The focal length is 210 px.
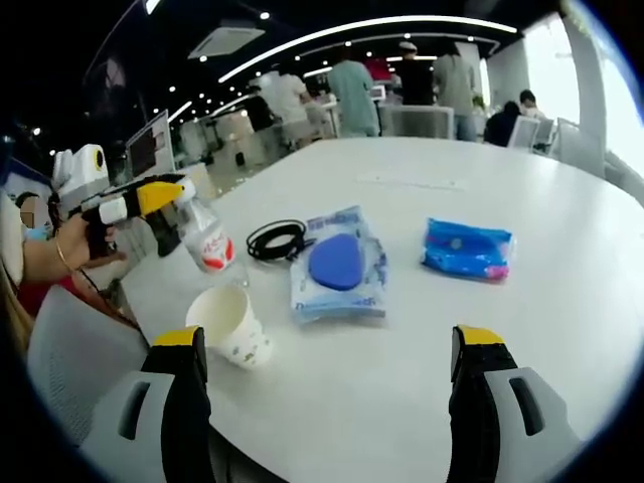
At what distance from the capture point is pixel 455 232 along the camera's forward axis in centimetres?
25.1

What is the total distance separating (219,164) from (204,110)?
1717 mm

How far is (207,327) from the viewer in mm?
172

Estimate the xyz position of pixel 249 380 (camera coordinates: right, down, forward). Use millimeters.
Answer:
(-81, 150, 176)

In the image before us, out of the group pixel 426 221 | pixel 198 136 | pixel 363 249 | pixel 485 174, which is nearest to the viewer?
pixel 363 249

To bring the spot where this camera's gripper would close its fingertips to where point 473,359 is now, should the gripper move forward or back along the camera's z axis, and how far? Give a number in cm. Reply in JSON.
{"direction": "back", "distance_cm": 6.2}

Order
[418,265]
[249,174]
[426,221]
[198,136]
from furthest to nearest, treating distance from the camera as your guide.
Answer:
[198,136]
[249,174]
[426,221]
[418,265]

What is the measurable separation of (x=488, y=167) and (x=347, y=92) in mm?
1665

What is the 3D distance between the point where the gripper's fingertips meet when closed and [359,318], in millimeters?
104

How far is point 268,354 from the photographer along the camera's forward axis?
0.20 metres

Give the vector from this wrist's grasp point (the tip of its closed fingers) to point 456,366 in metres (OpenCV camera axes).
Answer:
(0.052, 0.007, -0.052)

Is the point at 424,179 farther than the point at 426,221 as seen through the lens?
Yes

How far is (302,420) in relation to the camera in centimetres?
13.8

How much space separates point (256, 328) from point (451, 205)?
1.299 ft

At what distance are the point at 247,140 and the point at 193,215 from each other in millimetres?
4841

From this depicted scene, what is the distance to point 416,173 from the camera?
20.73 inches

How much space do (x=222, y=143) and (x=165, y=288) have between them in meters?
5.30

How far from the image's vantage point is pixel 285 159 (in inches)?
36.23

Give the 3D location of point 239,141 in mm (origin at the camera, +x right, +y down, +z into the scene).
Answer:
(-1969, -2200, 4226)

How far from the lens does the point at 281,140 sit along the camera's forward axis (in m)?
3.29

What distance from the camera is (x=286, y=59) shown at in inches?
147.03

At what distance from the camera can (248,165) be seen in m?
4.30

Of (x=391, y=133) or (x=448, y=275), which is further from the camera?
(x=391, y=133)

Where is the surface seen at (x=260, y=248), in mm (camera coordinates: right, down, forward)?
(-115, 18, 358)

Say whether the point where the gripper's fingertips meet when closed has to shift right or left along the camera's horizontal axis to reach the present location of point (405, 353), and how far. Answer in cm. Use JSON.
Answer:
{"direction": "right", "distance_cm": 6.6}

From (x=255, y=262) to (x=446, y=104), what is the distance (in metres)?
2.02

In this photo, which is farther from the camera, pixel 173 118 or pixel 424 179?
pixel 173 118
